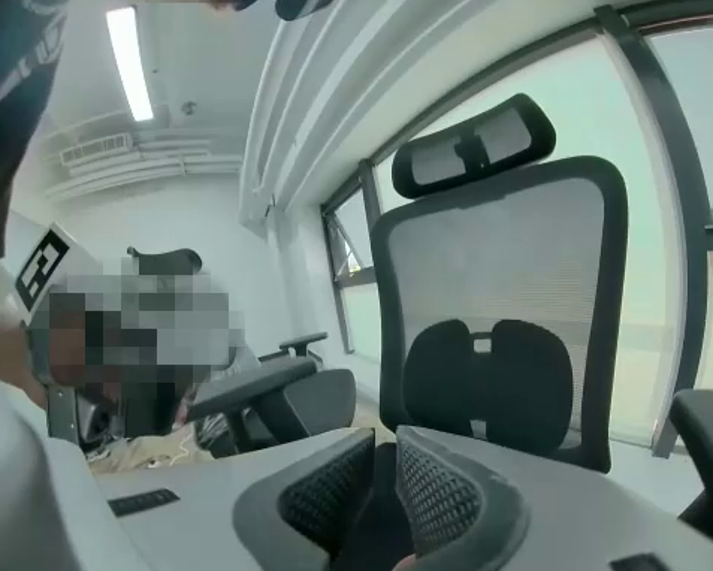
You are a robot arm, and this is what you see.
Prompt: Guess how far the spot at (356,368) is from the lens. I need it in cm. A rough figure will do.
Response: 236

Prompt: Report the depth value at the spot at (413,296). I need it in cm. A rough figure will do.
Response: 49

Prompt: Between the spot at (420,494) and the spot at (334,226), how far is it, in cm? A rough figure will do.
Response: 252

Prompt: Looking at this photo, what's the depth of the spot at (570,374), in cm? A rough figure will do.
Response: 23

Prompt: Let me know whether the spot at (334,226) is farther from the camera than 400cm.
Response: nope

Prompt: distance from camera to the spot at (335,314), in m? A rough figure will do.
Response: 2.52

